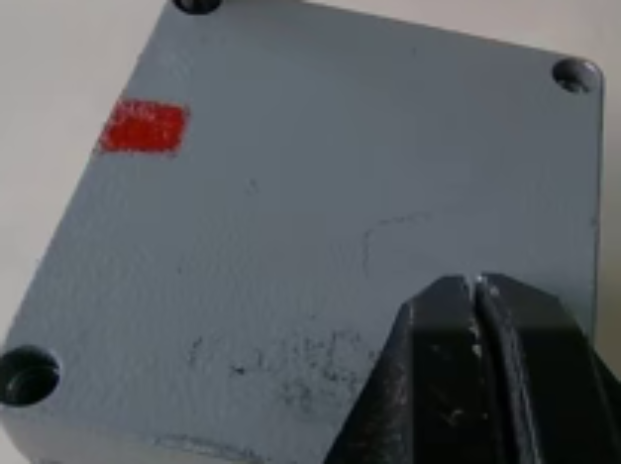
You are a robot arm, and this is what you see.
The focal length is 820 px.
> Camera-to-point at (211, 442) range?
9.5cm
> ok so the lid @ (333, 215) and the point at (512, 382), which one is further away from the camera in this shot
The lid @ (333, 215)
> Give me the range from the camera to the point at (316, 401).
9.8cm
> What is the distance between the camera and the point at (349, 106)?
12.3cm
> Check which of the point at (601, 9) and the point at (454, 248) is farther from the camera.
The point at (601, 9)
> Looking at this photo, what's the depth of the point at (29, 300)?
10.4cm
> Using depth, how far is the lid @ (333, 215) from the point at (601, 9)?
14.7cm
